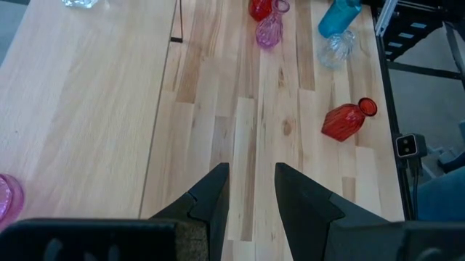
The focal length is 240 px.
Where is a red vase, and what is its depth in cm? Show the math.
Pixel: (344, 119)
Edge pixels: (325, 133), (372, 101)
Span in the image = √((372 − 325)² + (133 − 101)²) = 57 px
Actual span ≈ 11.3 cm
Depth = focal length × actual span / span in the image = 240 × 11.3 / 57 = 47.6 cm
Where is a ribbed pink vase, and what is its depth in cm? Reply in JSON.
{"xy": [11, 194], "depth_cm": 23.7}
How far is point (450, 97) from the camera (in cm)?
182.0
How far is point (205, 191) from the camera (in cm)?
7.5
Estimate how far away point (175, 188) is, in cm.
42.3
